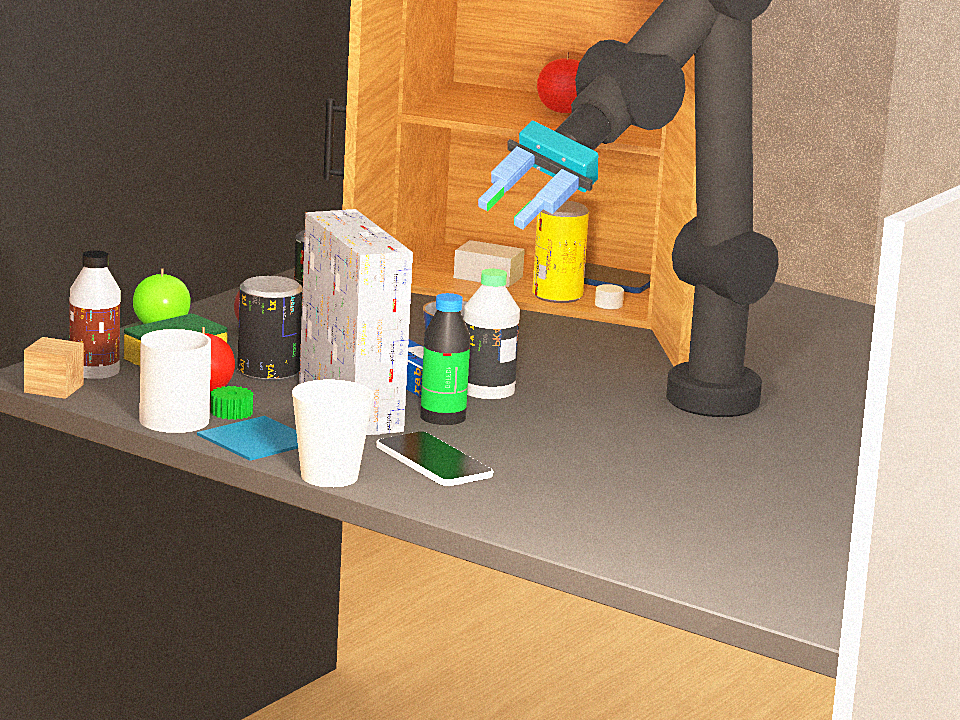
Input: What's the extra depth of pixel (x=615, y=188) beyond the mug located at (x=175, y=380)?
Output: ~2.1 feet.
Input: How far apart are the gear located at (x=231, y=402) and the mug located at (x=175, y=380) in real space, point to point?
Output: ~0.3 feet.
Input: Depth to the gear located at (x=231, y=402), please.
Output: ~10.6 feet.
